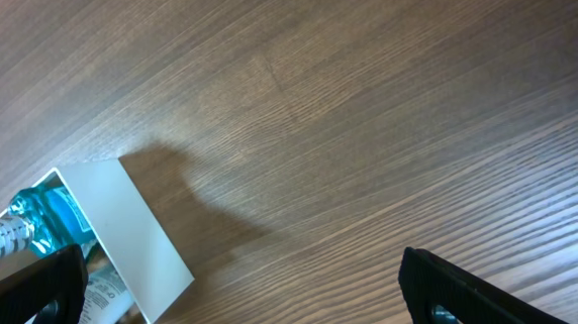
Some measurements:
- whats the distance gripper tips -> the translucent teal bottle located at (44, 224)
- roughly 11.3 in
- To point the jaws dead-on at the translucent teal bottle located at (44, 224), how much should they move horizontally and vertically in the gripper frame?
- 7.7 in left; 5.0 in down
